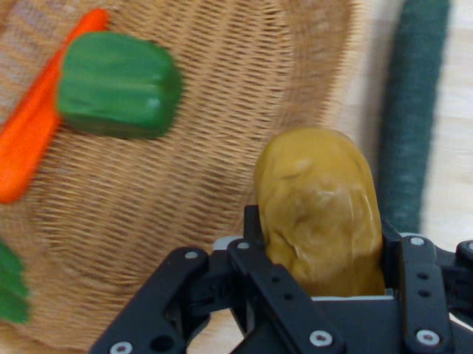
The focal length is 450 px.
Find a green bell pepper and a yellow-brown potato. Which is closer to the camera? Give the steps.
Green bell pepper: at (118, 83), depth ≈ 30.6 cm
Yellow-brown potato: at (319, 210), depth ≈ 15.2 cm
Comparison: 15.2 < 30.6
Closer to the camera: yellow-brown potato
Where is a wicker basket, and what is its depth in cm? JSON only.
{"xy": [222, 110], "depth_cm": 35.4}
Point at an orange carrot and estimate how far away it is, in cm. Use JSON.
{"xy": [33, 136], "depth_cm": 33.1}
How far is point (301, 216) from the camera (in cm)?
15.3
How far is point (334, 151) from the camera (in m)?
0.167
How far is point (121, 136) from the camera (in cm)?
35.0
